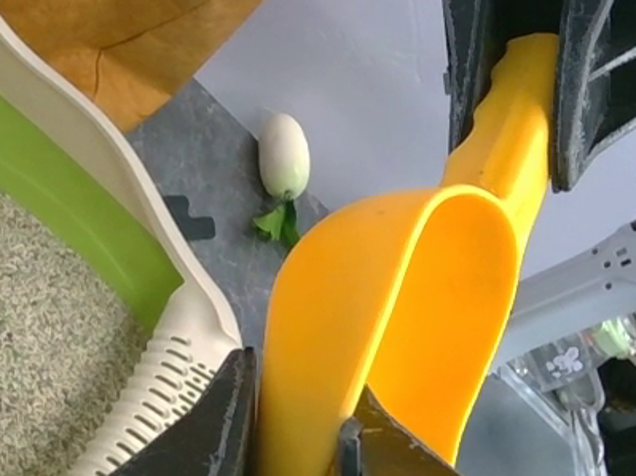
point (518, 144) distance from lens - 19 centimeters
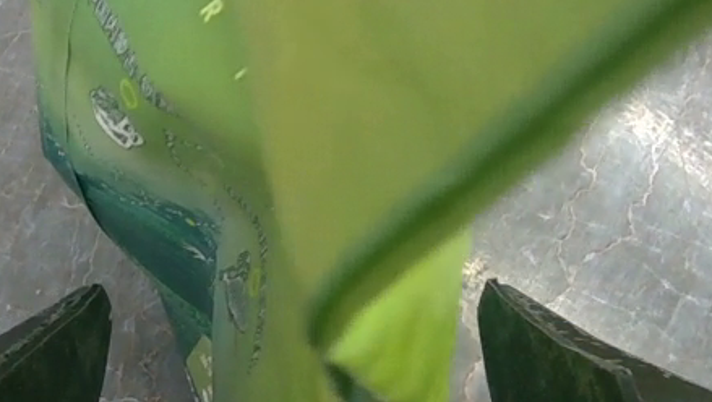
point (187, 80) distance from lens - 10 centimeters
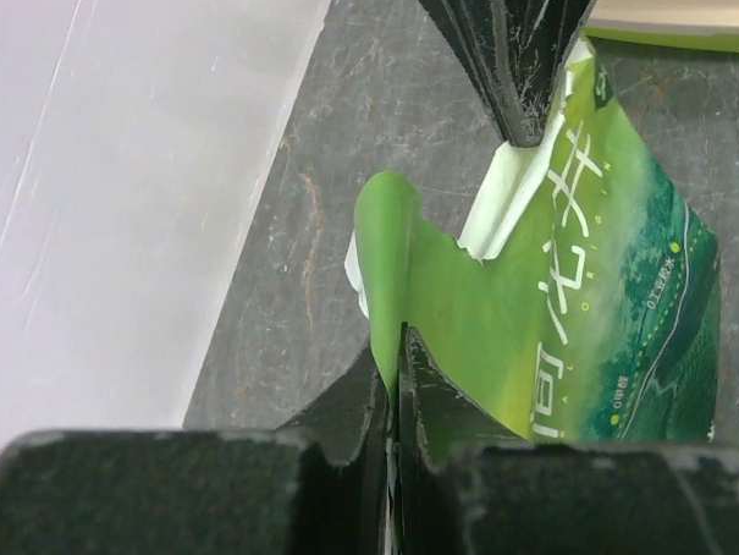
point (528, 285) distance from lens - 19 centimeters
